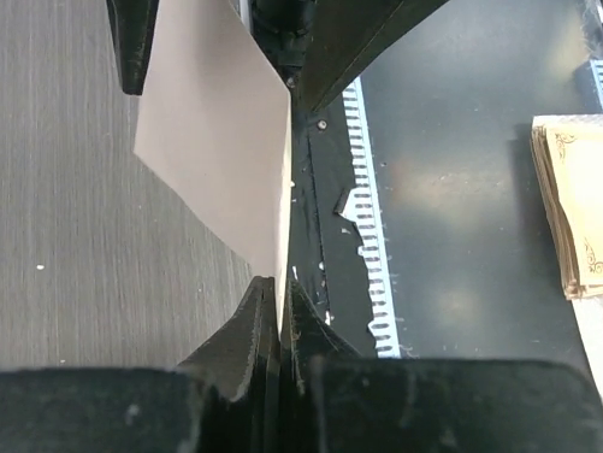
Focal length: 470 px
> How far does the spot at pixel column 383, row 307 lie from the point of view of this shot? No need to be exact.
0.46m
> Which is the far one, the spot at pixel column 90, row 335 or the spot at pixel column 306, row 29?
the spot at pixel column 306, row 29
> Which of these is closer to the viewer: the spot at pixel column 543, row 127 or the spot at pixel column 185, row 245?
the spot at pixel column 185, row 245
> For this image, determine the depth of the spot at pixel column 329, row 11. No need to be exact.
0.16m
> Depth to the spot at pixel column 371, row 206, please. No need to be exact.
0.49m
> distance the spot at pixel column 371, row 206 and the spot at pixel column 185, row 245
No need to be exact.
0.19m
